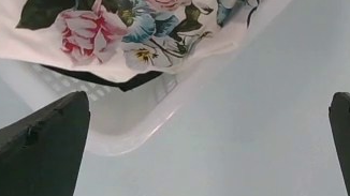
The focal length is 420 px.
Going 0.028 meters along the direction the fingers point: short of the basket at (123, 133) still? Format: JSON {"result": true}
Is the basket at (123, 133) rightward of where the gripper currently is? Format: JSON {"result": false}
